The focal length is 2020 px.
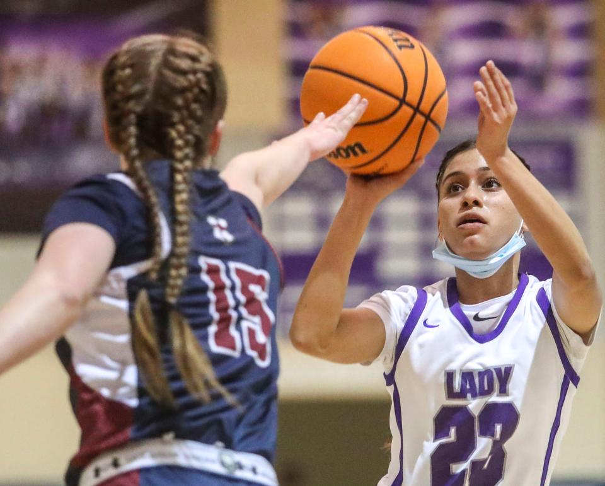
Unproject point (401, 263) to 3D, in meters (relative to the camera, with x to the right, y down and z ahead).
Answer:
(0.88, 0.19, 18.03)

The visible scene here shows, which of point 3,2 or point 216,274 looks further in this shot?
point 3,2

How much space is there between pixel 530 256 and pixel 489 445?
10977 mm

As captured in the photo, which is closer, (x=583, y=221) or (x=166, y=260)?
(x=166, y=260)

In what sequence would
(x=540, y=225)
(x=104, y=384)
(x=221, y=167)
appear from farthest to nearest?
(x=221, y=167), (x=540, y=225), (x=104, y=384)

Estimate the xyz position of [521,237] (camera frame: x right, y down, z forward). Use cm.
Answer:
(69, -2, 638)

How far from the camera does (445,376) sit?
603 cm

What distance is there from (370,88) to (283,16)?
39.9 feet

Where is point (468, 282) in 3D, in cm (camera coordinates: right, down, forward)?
(53, 12, 645)

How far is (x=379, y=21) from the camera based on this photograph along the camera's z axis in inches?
723

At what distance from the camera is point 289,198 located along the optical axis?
18.0m

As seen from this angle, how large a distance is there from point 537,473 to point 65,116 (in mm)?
12475

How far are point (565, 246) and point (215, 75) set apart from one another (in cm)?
148

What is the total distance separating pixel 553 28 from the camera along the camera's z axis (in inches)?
728

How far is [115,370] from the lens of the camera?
4.23 m

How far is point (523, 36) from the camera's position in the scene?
18.4 metres

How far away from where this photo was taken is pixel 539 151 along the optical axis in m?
18.1

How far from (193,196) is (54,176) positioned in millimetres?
13544

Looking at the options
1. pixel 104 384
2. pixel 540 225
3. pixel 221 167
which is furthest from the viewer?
pixel 221 167

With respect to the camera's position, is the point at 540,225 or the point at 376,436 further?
the point at 376,436

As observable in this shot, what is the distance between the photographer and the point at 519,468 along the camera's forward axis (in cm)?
583

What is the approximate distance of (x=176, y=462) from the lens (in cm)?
421

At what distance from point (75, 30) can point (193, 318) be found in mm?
13912
